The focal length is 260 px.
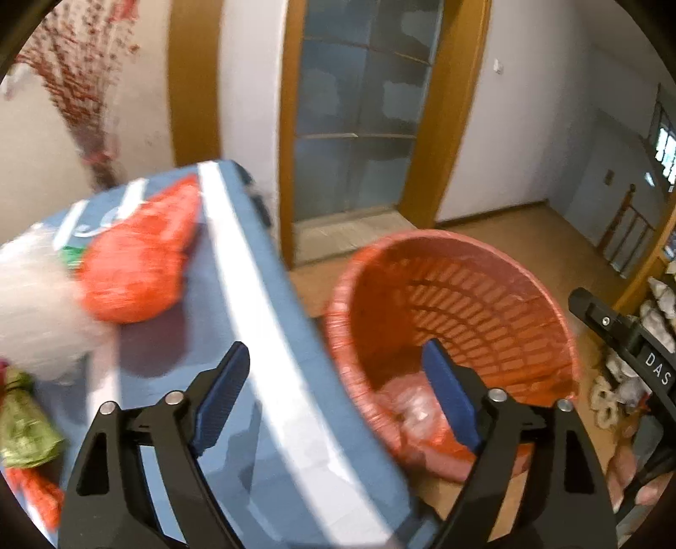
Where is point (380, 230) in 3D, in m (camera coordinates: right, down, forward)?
(0.270, -0.278, 1.627)

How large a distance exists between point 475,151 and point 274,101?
1.296 metres

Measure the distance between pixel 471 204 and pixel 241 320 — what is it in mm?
1999

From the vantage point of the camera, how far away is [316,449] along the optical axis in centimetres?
12.6

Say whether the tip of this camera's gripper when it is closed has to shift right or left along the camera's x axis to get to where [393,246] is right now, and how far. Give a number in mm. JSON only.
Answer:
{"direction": "right", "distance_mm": 66}

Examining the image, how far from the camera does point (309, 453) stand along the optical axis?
124mm

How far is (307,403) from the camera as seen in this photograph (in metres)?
0.147

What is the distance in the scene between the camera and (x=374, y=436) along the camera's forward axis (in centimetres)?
13.9

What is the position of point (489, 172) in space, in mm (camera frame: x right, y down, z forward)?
(1134, -760, 1603)

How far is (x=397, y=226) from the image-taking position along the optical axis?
5.533ft

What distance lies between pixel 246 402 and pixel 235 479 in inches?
2.03

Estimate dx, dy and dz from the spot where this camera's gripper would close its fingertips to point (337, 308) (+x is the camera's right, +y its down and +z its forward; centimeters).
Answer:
(0.0, -0.6, 8.5)

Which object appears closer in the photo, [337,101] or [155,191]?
[155,191]

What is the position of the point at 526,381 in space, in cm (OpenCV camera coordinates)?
(23.2, 13.2, 23.6)

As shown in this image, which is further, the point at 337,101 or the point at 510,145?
the point at 510,145

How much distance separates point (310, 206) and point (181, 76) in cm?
104.5

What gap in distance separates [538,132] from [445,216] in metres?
1.380

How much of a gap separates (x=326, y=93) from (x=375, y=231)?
88.6 centimetres

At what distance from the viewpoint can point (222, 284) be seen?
20.7 cm

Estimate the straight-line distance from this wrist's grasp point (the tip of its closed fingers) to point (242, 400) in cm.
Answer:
7.5

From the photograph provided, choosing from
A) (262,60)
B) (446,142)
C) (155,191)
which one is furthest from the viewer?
(446,142)

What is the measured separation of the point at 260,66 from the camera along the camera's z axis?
1.964 ft

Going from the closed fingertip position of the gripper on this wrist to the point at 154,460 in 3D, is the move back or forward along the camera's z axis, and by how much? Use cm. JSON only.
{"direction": "back", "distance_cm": 3.3}

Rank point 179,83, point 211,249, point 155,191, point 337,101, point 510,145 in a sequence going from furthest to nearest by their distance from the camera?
point 510,145, point 337,101, point 179,83, point 155,191, point 211,249

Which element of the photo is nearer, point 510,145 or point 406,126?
point 406,126

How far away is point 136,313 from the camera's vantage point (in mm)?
131

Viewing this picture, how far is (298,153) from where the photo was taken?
1197 mm
